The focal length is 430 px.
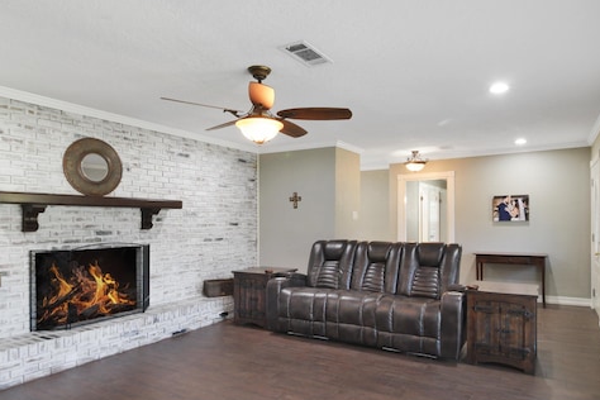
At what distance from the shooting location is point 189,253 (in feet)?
19.2

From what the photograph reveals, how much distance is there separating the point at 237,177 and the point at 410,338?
3.62 metres

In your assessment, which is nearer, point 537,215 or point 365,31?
point 365,31

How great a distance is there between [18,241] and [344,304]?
10.4ft

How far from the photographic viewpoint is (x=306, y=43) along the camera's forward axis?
2.80 meters

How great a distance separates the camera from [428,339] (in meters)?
4.13

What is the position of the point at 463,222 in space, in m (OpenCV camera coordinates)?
(2.83, 0.38, 7.38)

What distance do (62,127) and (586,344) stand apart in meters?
5.81

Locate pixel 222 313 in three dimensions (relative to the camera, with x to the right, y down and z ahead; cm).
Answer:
(-102, 149, 590)

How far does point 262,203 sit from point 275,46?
4387 millimetres

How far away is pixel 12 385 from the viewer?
3767 millimetres

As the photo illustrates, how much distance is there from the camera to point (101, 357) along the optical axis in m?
4.44

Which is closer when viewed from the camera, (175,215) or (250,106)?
(250,106)

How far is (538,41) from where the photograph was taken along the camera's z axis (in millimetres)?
2680

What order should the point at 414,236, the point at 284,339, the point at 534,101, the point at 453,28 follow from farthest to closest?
the point at 414,236 > the point at 284,339 > the point at 534,101 > the point at 453,28

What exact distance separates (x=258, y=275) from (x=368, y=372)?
206cm

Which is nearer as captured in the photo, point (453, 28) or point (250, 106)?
point (453, 28)

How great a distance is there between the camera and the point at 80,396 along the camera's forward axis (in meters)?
3.52

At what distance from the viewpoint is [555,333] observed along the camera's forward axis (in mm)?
4864

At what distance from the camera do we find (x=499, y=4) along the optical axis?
2215mm

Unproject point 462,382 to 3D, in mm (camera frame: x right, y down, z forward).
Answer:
(1330, 1486, 3554)

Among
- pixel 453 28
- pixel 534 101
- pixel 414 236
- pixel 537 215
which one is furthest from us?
pixel 414 236

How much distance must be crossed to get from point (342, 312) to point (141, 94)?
9.76 feet
